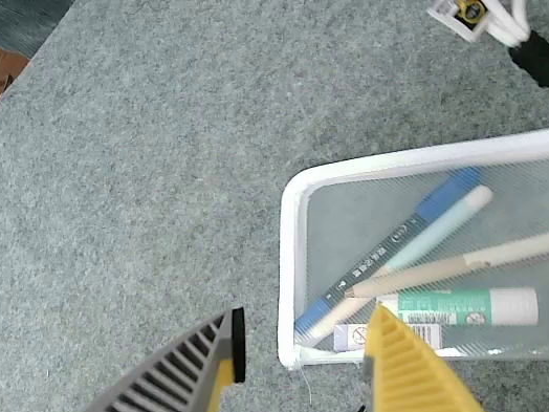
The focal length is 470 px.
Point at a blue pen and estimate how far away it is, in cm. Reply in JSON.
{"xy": [462, 180], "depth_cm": 28.1}
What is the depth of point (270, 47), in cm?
35.9
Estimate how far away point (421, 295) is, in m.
0.271
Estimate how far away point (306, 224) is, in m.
0.311
